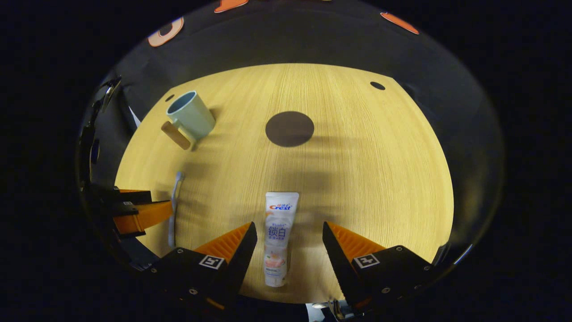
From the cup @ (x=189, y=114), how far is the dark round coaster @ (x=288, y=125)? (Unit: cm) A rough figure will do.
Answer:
18 cm
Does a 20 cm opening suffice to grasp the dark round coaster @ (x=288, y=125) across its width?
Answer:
yes
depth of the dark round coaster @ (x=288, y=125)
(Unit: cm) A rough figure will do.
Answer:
25 cm
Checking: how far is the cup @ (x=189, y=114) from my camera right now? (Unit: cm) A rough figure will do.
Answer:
19 cm
